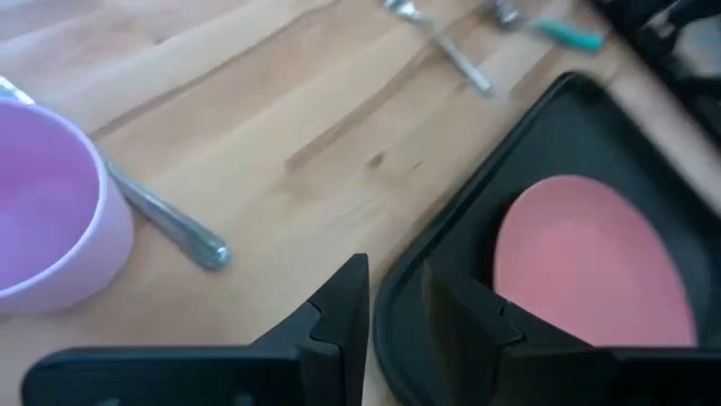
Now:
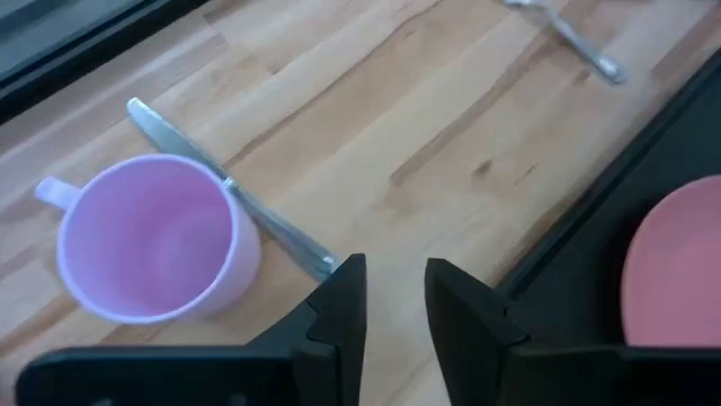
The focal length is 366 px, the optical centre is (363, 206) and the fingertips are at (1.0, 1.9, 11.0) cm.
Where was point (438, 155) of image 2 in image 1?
[334, 144]
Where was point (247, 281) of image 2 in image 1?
[113, 270]
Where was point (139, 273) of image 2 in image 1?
out of view
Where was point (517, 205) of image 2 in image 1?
[407, 196]
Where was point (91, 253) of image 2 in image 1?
out of view
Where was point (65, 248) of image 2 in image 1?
out of view
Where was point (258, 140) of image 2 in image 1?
[133, 113]
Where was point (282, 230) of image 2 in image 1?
[163, 213]
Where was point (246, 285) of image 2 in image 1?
[111, 275]
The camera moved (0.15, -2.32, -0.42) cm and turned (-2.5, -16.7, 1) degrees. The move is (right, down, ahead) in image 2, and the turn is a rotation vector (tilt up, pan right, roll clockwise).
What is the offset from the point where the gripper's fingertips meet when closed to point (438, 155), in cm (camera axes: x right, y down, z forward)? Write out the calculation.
Match in image 1: (334, 144)
Lens distortion: small
Without the rotation = (334, 144) rotated by (2.5, 16.7, -1) degrees = (441, 126)
Parallax in y = 126 - 155 = -29 px
Pixels from centre = 126 - 206 = -80 px
Depth = (focal length * move down - pixels from centre * move ahead) / parallax = (366 * (-2.32) - (-80) * (-0.42)) / (-29) = (-849.12 - 33.6) / (-29) = -882.72 / (-29) = 30.4 cm
Right of the camera = (x - centre x) * depth / focal length = (438 - 363) * 30.4 / 366 = 6.2 cm
Down from the camera = (y - centre y) * depth / focal length = (155 - 206) * 30.4 / 366 = -4.2 cm
Offset = (right, down, depth) - fingertips = (6.2, -4.2, 30.4) - (1.0, 1.9, 11.0) = (5.2, -6.1, 19.4) cm
Would closing now pinch that exact spot? no
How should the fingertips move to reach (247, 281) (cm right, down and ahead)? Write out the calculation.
Match in image 1: (113, 270)
Lens distortion: small
Without the rotation = (113, 270) rotated by (2.5, 16.7, -1) degrees = (248, 249)
Parallax in y = 249 - 281 = -32 px
Pixels from centre = 249 - 206 = 43 px
Depth = (focal length * move down - pixels from centre * move ahead) / parallax = (366 * (-2.32) - 43 * (-0.42)) / (-32) = (-849.12 - (-18.06)) / (-32) = -831.06 / (-32) = 26.0 cm
Right of the camera = (x - centre x) * depth / focal length = (247 - 363) * 26.0 / 366 = -8.2 cm
Down from the camera = (y - centre y) * depth / focal length = (281 - 206) * 26.0 / 366 = 5.3 cm
Offset = (right, down, depth) - fingertips = (-8.2, 5.3, 26.0) - (1.0, 1.9, 11.0) = (-9.2, 3.4, 15.0) cm
Would closing now pinch that exact spot? no
